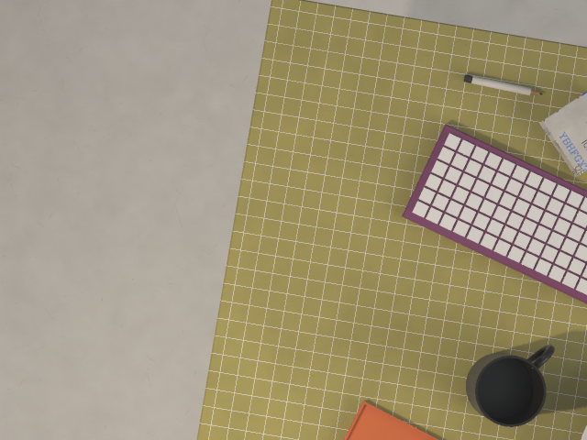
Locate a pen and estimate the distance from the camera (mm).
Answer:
(500, 85), 2012 mm

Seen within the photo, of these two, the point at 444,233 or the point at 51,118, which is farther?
the point at 51,118

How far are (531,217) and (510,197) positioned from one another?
0.121ft

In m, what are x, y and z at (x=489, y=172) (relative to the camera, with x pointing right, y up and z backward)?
(0.248, 0.060, -1.999)

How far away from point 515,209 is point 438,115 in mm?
155

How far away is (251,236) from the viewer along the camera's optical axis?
2012mm

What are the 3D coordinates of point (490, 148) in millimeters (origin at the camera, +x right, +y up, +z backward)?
(250, 91, -2004)

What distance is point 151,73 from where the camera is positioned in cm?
266.8

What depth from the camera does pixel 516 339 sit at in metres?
2.01

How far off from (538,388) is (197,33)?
1012 millimetres

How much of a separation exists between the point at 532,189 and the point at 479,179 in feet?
0.22

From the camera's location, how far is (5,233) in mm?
2654

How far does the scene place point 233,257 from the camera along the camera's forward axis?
2010 mm

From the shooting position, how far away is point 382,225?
201.3 cm

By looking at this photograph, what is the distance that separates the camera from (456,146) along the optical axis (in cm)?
200.1

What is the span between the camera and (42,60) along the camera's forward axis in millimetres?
2669

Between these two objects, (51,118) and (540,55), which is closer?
(540,55)

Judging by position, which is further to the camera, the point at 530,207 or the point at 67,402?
the point at 67,402
